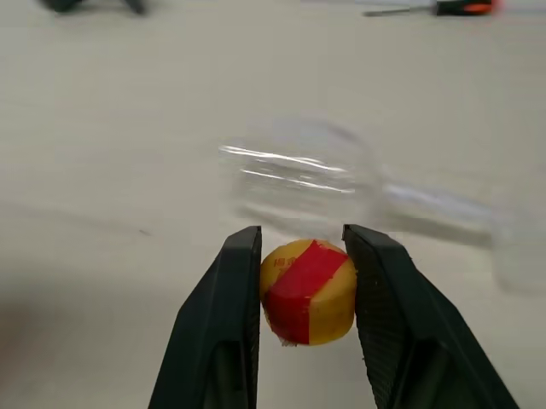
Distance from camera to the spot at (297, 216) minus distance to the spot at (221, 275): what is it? I'd say 177 millimeters.
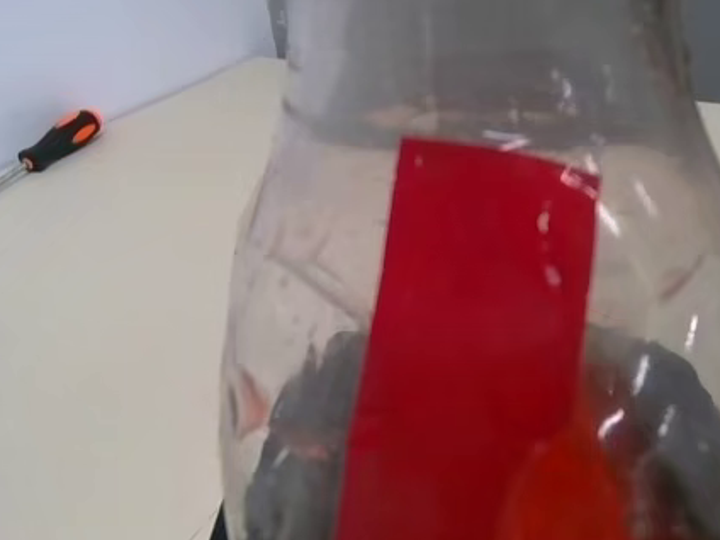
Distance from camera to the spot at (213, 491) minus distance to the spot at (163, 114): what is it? I'd say -399 millimeters.
